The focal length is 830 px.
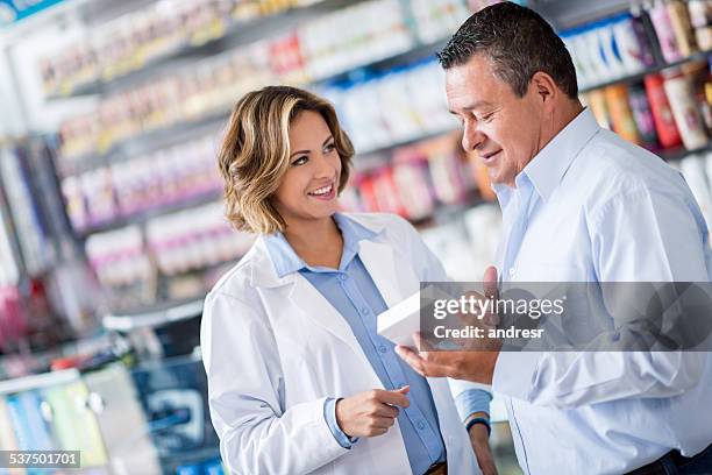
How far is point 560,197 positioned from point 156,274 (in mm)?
4467

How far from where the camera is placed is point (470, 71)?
1.66 m

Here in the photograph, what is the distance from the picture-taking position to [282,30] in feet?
16.4

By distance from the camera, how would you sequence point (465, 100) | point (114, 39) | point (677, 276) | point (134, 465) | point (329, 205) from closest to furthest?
point (677, 276) < point (465, 100) < point (329, 205) < point (134, 465) < point (114, 39)

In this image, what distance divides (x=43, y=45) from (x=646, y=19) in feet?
15.0

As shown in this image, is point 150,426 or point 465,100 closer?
point 465,100

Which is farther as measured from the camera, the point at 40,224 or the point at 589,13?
the point at 40,224

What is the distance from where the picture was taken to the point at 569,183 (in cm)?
160

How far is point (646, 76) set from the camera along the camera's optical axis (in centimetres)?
371

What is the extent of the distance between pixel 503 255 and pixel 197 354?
141cm

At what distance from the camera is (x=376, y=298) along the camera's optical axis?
6.54ft

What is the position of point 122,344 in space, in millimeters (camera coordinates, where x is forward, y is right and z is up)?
(3119, -879, -401)

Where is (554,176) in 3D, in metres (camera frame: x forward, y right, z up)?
(1.64, 0.39, 0.12)

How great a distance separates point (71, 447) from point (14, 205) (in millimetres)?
3552

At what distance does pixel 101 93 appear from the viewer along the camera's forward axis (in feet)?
19.3

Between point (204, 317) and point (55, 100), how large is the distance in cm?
445

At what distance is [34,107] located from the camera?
21.1 ft

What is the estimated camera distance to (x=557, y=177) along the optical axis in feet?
5.37

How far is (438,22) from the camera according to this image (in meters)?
4.18

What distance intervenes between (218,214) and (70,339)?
156cm

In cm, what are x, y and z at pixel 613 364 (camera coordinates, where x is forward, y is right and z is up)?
(141, 44, -22)

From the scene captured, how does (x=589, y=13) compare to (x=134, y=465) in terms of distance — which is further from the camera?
(x=589, y=13)

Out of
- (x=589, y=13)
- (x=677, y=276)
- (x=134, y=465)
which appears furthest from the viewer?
(x=589, y=13)
